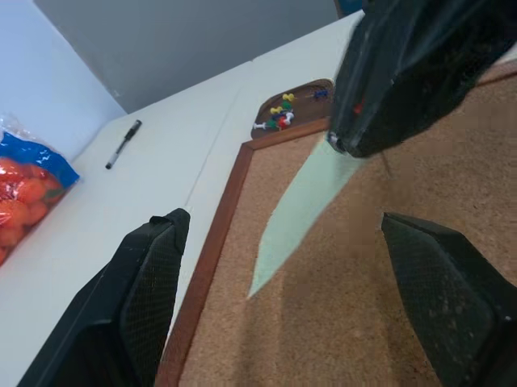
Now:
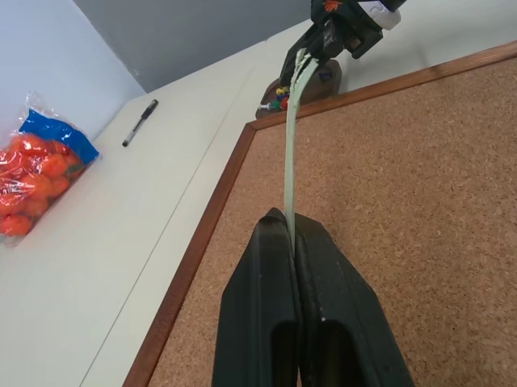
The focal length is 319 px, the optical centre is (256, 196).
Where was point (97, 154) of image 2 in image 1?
[77, 177]
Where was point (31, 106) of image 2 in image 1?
[6, 129]
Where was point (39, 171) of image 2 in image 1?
[15, 197]
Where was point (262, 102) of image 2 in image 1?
[257, 122]
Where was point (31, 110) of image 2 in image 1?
[5, 133]
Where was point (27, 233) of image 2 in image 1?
[2, 264]
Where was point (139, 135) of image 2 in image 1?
[123, 157]
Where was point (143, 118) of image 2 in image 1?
[126, 140]
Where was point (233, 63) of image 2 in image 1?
[218, 83]
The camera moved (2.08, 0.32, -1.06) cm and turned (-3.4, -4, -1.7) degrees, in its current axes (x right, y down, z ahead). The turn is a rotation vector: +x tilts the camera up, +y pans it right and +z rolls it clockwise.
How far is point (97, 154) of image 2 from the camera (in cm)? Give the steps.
Match in image 1: (77, 177)
Lens distortion: small
Without the rotation = (77, 177) rotated by (3.4, 4, 1.7) degrees = (105, 154)
Shift in x = 105 - 97 = 8 px, too small to triangulate
Depth: about 58.0 cm
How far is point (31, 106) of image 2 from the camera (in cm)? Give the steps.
Match in image 1: (6, 129)
Lens distortion: small
Without the rotation = (6, 129) rotated by (3.4, 4, 1.7) degrees = (39, 106)
Shift in x = 39 - 31 = 8 px, too small to triangulate
Depth: about 59.7 cm
